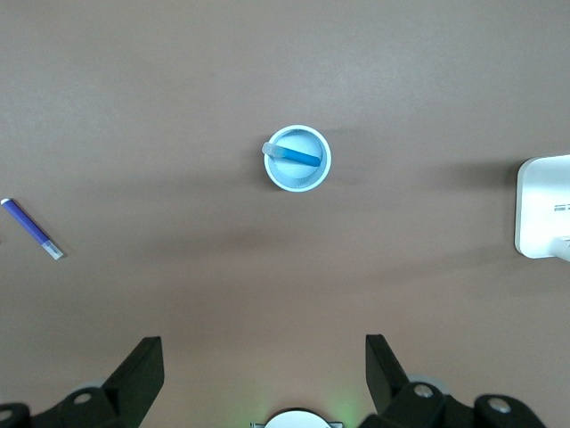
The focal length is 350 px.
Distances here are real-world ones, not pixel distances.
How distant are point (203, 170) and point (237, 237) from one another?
0.127 m

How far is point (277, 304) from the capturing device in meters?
0.630

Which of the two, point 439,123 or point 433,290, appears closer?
point 439,123

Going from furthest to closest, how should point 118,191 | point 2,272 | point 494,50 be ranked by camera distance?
point 2,272 > point 118,191 > point 494,50

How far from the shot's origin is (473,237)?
58.5 cm

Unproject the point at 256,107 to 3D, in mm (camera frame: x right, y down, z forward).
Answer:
(-47, -170, 542)

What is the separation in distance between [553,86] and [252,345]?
661mm

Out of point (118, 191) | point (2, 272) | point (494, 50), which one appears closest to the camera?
point (494, 50)

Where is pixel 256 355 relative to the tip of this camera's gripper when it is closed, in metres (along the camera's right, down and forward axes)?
(-0.047, 0.209, 0.496)

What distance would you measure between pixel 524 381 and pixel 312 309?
434 millimetres

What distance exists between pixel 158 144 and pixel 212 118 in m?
0.100

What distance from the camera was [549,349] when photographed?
0.635 m

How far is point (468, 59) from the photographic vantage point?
51.3 cm

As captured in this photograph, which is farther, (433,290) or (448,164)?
(433,290)

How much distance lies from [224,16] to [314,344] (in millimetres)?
576

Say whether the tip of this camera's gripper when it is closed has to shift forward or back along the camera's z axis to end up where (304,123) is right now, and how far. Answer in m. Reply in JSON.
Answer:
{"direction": "forward", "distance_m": 0.382}

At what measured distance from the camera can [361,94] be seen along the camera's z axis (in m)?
0.532

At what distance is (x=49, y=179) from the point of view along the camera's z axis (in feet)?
1.910

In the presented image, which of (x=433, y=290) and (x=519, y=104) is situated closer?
(x=519, y=104)

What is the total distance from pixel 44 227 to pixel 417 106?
0.664 metres

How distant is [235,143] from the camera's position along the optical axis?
1.829ft

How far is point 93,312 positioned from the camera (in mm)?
647

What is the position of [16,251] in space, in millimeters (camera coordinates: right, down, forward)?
(-491, 66, 619)

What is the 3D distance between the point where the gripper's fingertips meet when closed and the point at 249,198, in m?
0.429

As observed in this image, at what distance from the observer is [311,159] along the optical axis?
53.0cm

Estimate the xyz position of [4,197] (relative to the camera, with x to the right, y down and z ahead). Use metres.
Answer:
(-0.492, -0.031, 0.593)

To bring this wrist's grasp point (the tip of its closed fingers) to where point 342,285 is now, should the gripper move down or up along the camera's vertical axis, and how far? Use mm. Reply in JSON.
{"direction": "down", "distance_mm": 66}
